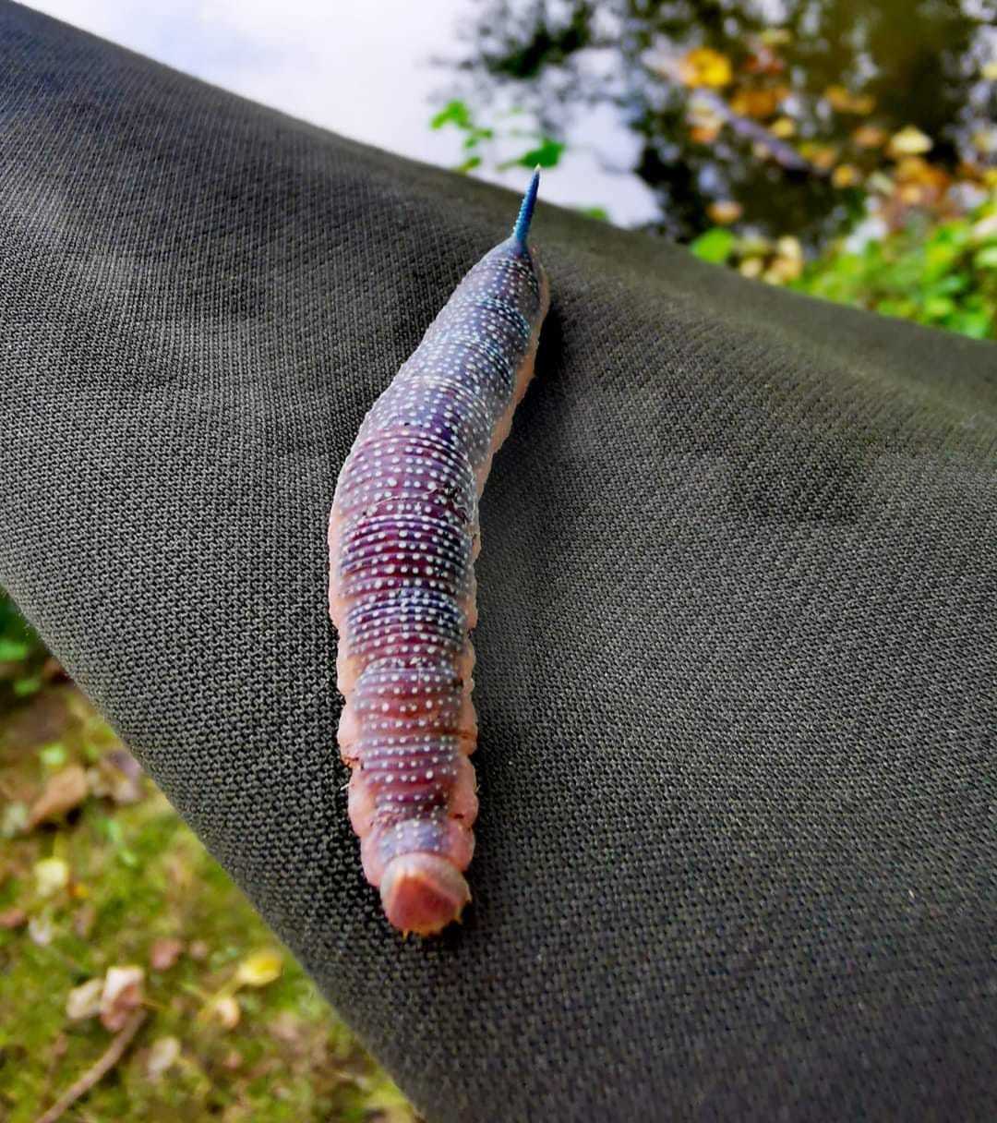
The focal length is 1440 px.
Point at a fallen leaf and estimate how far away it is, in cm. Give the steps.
Location: (120, 995)
Endpoints: (108, 1029), (131, 965)
Size in the image = √((131 − 108)² + (1029 − 965)²) = 68 px
Real size ≈ 3.0 cm
Depth = focal length × real size / size in the image = 1440 × 3.0 / 68 = 63.5 cm
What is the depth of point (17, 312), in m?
0.510
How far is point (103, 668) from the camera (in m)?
0.459
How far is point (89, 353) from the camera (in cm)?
50.8
